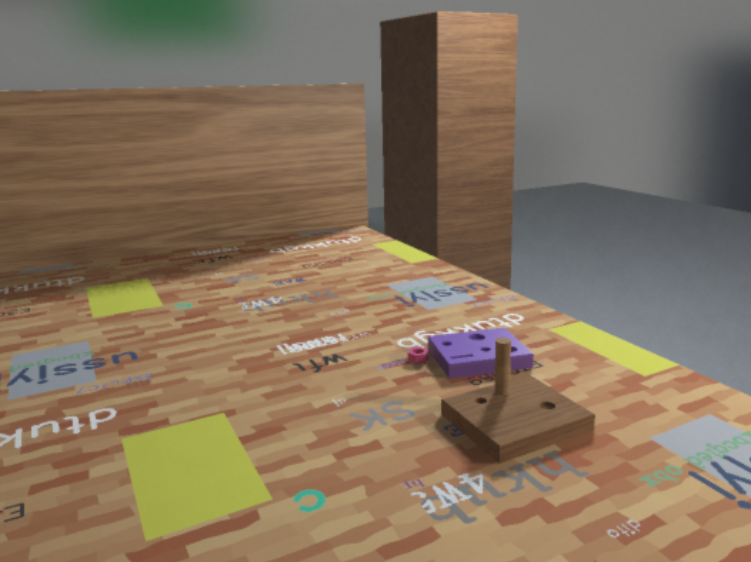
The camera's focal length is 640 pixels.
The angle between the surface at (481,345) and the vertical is 86°.
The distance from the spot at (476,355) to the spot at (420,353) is 5.2 centimetres.
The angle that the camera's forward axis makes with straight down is 72°.
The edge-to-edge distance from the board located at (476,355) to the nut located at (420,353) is 0.5 centimetres.
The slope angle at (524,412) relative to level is 0°.
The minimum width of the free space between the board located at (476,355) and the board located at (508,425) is 3.3 centimetres.
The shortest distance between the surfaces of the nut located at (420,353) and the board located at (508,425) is 7.9 centimetres.
